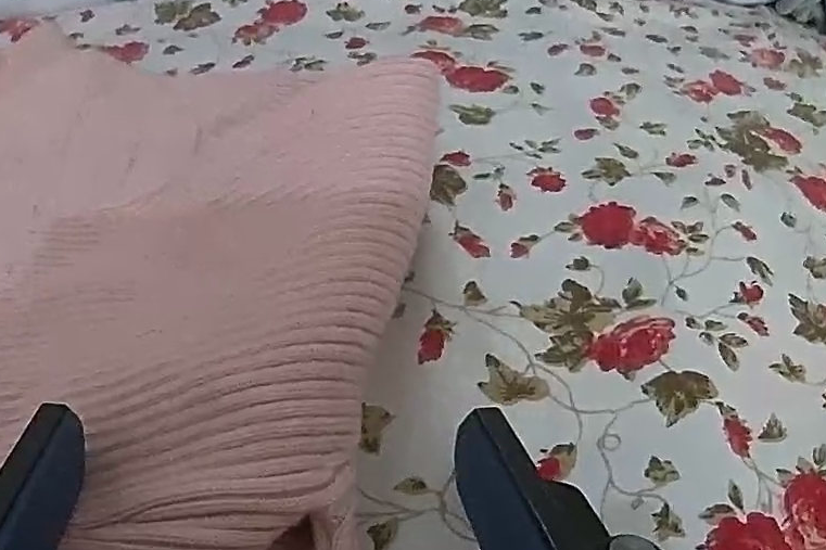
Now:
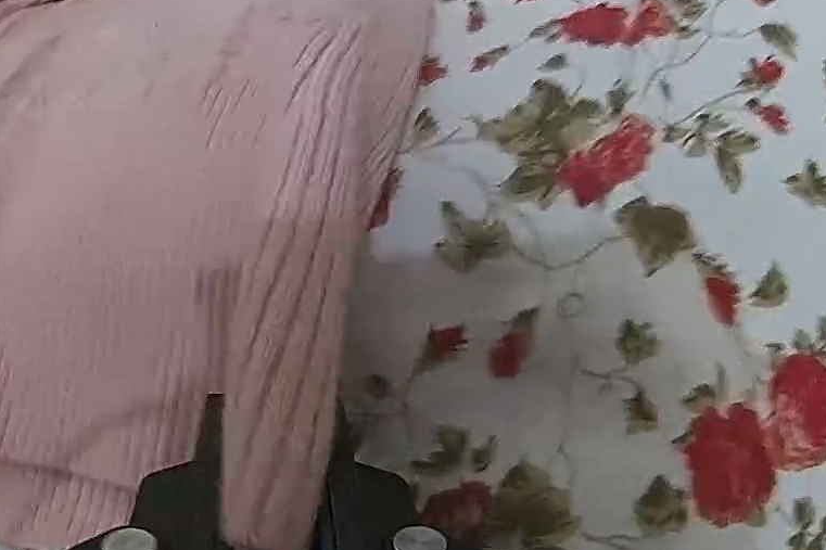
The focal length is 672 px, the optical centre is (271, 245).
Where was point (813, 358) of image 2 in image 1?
moved
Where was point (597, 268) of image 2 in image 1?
moved
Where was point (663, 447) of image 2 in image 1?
moved
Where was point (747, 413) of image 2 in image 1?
moved
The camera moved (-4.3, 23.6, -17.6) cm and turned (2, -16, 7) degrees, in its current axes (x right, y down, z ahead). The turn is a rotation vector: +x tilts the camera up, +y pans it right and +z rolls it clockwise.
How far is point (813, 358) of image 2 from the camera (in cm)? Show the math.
Match in image 1: it moved, so can't triangulate
Depth ≈ 8.8 cm
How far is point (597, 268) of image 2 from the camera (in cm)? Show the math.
Match in image 1: it moved, so can't triangulate
Depth ≈ 10.9 cm
